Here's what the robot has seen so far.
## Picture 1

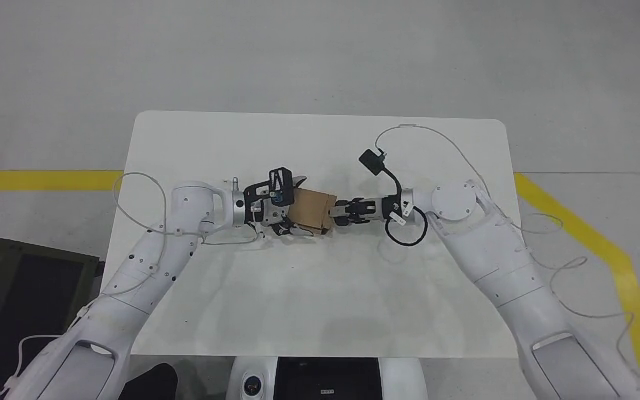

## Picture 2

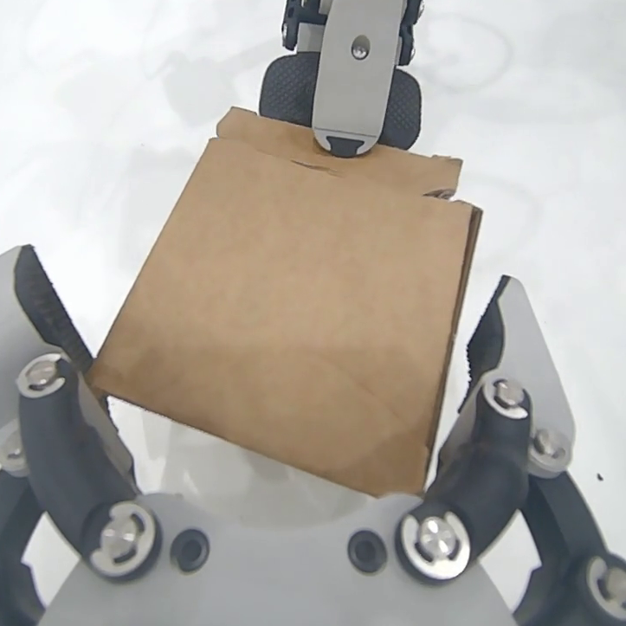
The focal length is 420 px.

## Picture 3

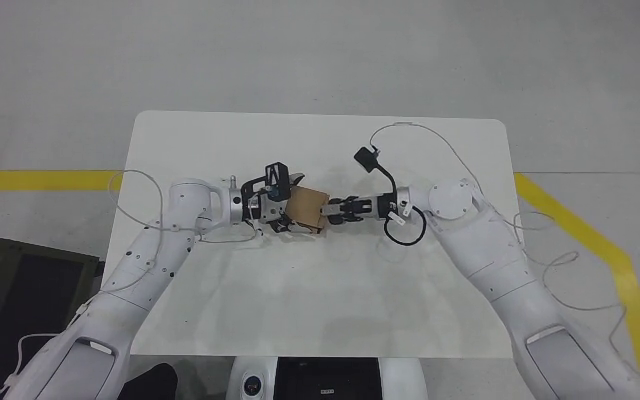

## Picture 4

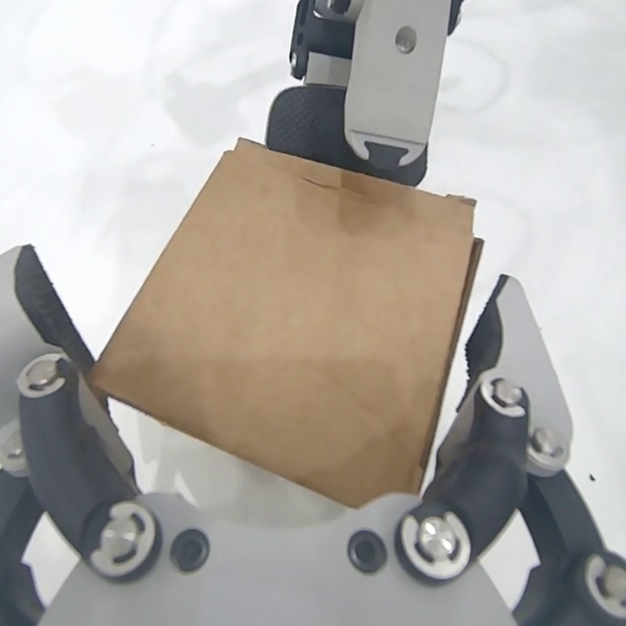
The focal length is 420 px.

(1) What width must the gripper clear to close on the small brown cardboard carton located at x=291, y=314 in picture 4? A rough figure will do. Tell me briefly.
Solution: Around 82 millimetres across.
